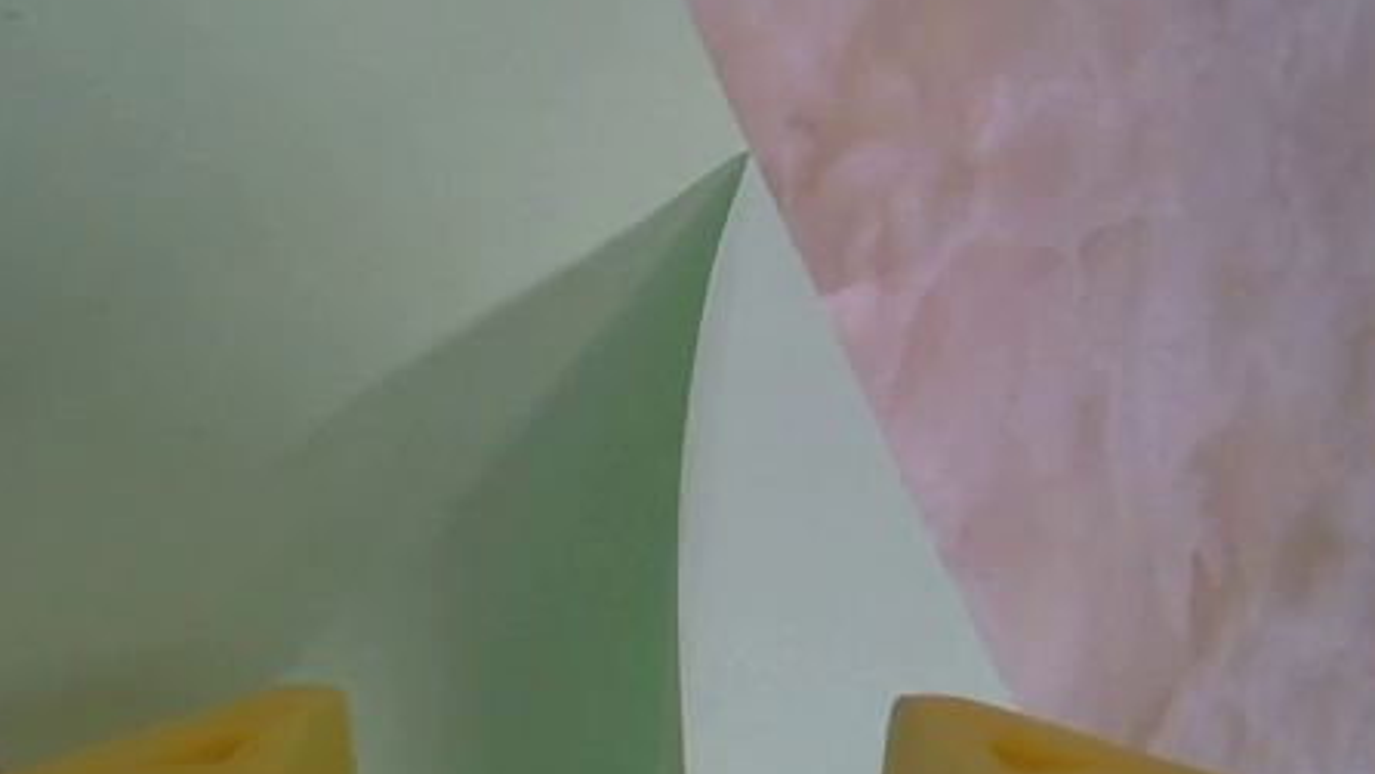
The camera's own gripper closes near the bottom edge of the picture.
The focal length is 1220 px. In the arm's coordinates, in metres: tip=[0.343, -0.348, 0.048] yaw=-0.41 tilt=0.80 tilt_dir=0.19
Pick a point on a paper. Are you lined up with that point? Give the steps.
Paper: pixel (168, 16)
Going straight down, the gripper lands at: (423, 656)
Gap right in the image ~ -0.024 m
Gap up in the image ~ 0.057 m
Image right, in the arm's axes = (cos(yaw), sin(yaw)) = (cos(-0.41), sin(-0.41)) = (0.917, -0.399)
Image up, in the arm's axes = (-sin(yaw), cos(yaw)) = (0.399, 0.917)
Move = gap right * image right + gap up * image up = -0.024 * (0.917, -0.399) + 0.057 * (0.399, 0.917) = (0.001, 0.062) m
Goal = tip + move = (0.343, -0.348) + (0.001, 0.062) = (0.344, -0.286) m
Distance to move = sqrt(0.001**2 + 0.062**2) = 0.062 m
Lined up (within 0.02 m)? 0.062 >= 0.02, so no
